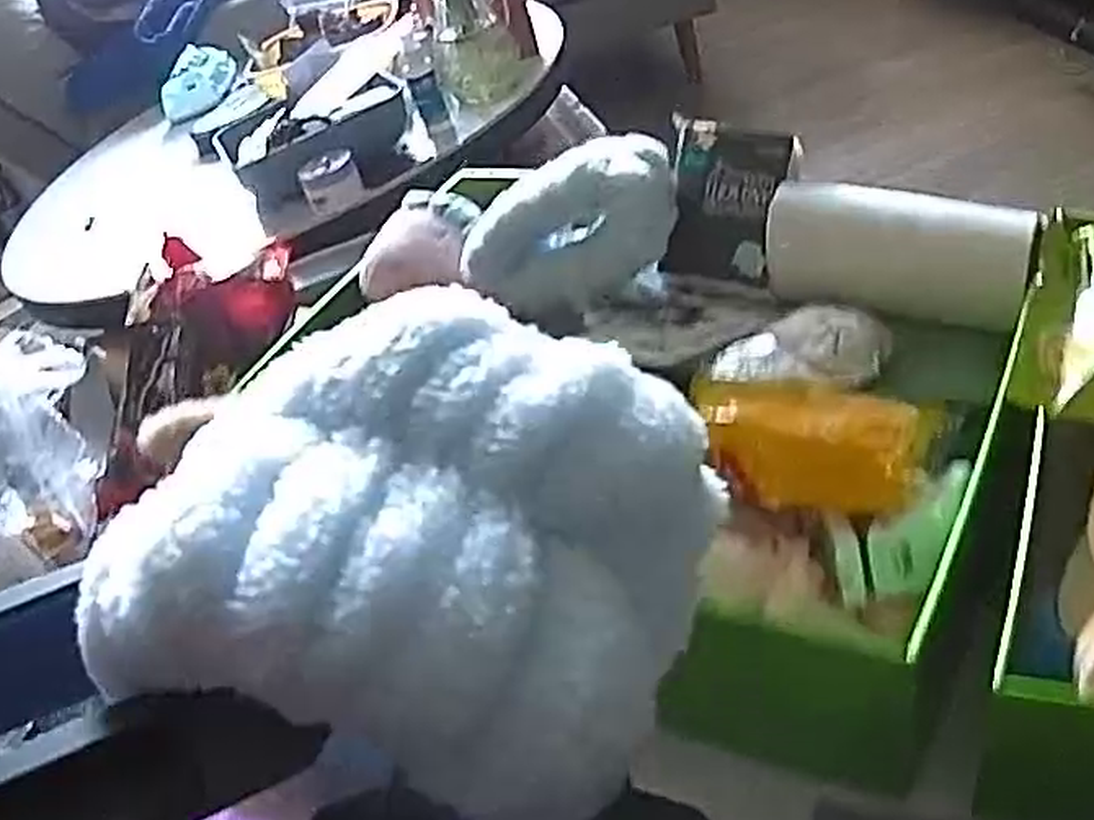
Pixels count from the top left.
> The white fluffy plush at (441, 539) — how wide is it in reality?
5.6 cm
